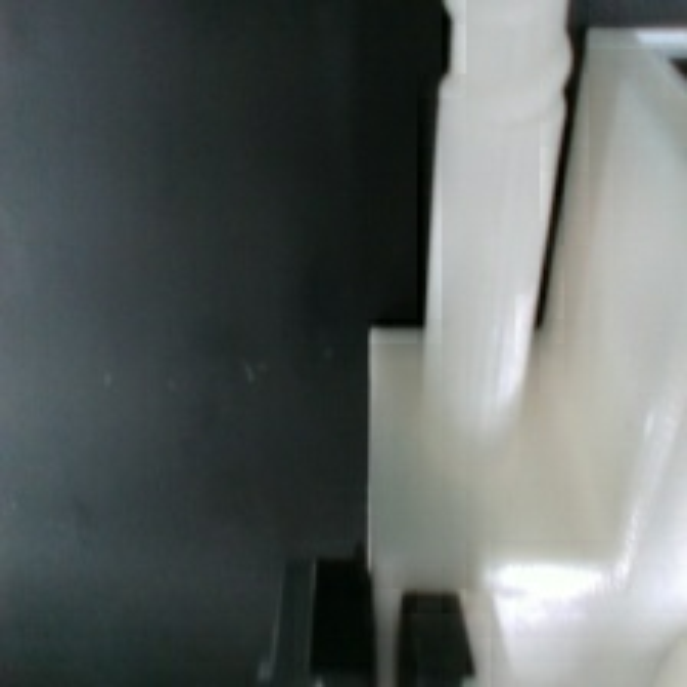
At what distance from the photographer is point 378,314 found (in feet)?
0.294

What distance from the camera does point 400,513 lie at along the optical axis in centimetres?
6.5

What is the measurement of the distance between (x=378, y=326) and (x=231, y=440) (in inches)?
1.36

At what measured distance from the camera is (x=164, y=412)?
0.099 metres

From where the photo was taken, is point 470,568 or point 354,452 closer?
point 470,568

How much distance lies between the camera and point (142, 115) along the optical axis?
3.10 inches

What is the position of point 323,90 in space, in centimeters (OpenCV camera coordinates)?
(-0.4, -2.2, 7.7)

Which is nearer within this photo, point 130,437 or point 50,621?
point 130,437

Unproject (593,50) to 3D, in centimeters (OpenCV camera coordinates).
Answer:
(3.3, -2.2, 6.6)

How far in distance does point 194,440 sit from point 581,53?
80 millimetres

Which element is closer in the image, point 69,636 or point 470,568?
point 470,568

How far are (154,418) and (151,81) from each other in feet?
0.132

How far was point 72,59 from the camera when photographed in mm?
76

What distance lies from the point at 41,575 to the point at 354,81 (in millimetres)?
101

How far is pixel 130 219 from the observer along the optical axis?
8.5 cm

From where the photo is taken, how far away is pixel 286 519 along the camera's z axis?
0.109 m

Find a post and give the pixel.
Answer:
(501, 154)

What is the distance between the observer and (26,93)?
78 millimetres
